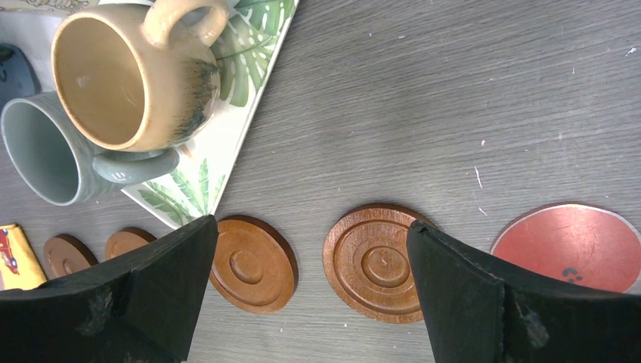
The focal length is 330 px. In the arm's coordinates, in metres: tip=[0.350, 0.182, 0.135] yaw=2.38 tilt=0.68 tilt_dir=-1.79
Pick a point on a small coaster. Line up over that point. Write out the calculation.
Small coaster: pixel (130, 238)
Spot straight below the gripper: (372, 165)
Error right in the picture ≈ -0.284 m
Error up in the picture ≈ -0.113 m
Picture right, in the arm's axes = (cos(yaw), sin(yaw)) = (cos(2.38), sin(2.38)) = (-0.724, 0.690)
Picture up, in the arm's axes = (-sin(yaw), cos(yaw)) = (-0.690, -0.724)
Move = error right × picture right + error up × picture up = -0.284 × (-0.724, 0.690) + (-0.113) × (-0.690, -0.724) = (0.284, -0.114) m
Goal = tip + move = (0.350, 0.182) + (0.284, -0.114) = (0.634, 0.068) m
Distance to move = √(0.284² + (-0.114)²) = 0.306 m
Lined up already (within 0.02 m)? 0.306 ≥ 0.02, so no
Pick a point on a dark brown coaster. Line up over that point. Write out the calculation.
Dark brown coaster: pixel (368, 271)
Spot straight below the gripper: (372, 165)
Error right in the picture ≈ 0.001 m
Error up in the picture ≈ -0.094 m
Picture right, in the arm's axes = (cos(yaw), sin(yaw)) = (cos(2.38), sin(2.38)) = (-0.724, 0.690)
Picture up, in the arm's axes = (-sin(yaw), cos(yaw)) = (-0.690, -0.724)
Move = error right × picture right + error up × picture up = 0.001 × (-0.724, 0.690) + (-0.094) × (-0.690, -0.724) = (0.064, 0.069) m
Goal = tip + move = (0.350, 0.182) + (0.064, 0.069) = (0.414, 0.251) m
Distance to move = √(0.064² + 0.069²) = 0.094 m
Lined up already (within 0.02 m)? 0.094 ≥ 0.02, so no
